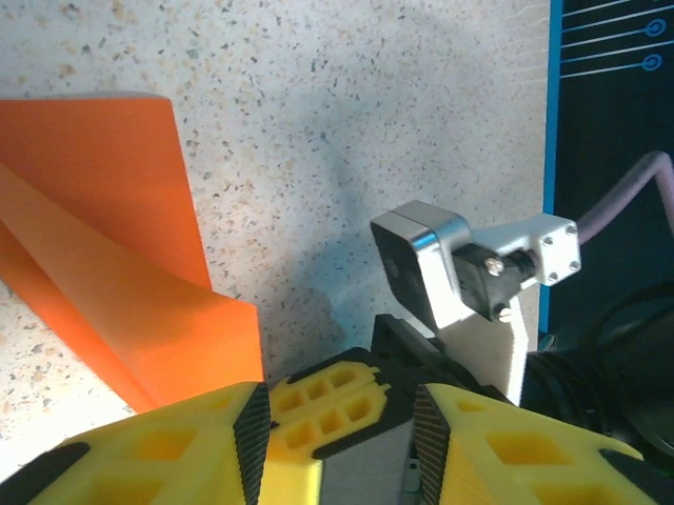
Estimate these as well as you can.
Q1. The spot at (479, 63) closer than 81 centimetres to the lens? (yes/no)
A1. yes

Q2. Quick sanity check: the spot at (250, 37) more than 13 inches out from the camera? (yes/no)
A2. no

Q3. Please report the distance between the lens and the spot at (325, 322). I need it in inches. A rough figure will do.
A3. Looks like 8 inches.

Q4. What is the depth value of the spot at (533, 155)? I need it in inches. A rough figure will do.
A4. 18 inches.

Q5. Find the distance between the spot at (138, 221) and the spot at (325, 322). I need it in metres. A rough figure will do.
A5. Close to 0.11 metres.

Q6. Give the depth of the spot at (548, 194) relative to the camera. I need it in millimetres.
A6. That's 546 millimetres.

